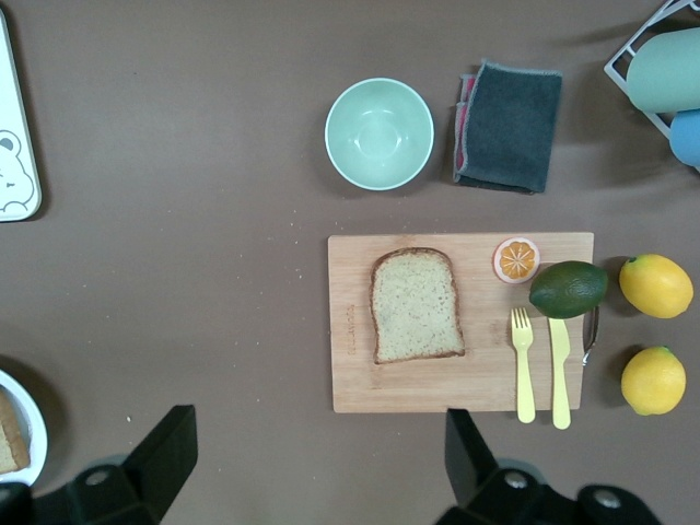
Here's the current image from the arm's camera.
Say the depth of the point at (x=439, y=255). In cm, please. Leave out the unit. 52.0
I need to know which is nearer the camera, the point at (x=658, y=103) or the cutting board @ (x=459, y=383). point at (x=658, y=103)
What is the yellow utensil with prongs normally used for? It is a fork, normally used for picking up and eating food.
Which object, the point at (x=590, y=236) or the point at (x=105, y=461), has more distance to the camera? point at (x=105, y=461)
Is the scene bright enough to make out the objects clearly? Yes, the lighting is even enough that the objects are easy to see, with soft shadows beside them.
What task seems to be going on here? A robot seems to be handling or arranging food and kitchen items on a table.
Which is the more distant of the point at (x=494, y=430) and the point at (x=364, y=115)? point at (x=494, y=430)
